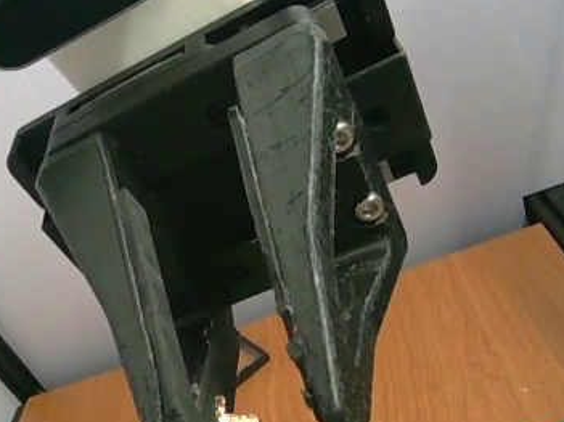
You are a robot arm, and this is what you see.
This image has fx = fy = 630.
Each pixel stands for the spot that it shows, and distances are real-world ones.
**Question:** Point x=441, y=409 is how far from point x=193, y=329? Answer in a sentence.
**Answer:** The direct distance between point x=193, y=329 and point x=441, y=409 works out to 47.3cm.

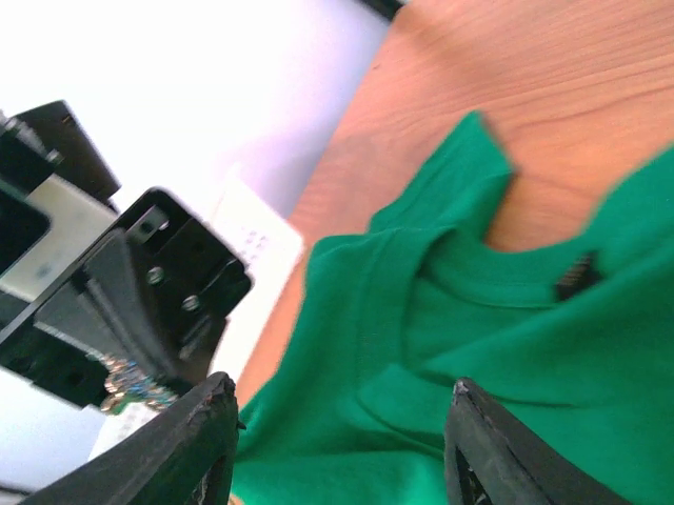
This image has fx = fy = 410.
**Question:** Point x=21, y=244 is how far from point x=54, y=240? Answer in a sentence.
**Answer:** The direct distance between point x=54, y=240 and point x=21, y=244 works out to 1.8cm.

